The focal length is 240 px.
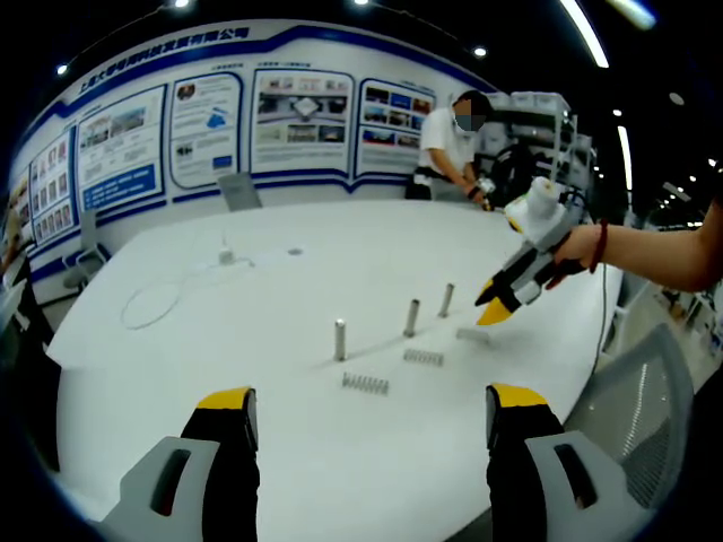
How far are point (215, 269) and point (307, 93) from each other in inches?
79.91

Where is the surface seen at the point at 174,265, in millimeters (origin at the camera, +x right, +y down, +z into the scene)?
(-494, -28, 465)

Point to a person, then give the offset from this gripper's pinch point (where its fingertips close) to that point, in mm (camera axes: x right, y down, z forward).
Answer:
(452, 148), offset (555, -912, 1246)

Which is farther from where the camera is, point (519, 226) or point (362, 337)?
point (362, 337)

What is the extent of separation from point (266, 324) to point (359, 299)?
0.532ft

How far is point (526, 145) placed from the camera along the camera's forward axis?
273.8 centimetres

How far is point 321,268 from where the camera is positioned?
503 mm

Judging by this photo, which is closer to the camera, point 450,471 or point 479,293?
point 450,471

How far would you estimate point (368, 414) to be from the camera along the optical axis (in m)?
0.220

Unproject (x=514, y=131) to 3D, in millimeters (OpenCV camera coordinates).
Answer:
(2261, -2249, 2692)

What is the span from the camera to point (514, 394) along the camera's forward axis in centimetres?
8.3

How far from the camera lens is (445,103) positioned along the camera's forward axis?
2258mm

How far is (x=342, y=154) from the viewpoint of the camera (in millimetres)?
2103

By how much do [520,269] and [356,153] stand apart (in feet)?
7.408

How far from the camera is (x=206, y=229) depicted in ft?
2.338

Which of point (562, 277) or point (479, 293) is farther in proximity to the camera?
point (479, 293)

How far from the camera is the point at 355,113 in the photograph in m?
1.935

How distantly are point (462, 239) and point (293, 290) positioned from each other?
0.584 m
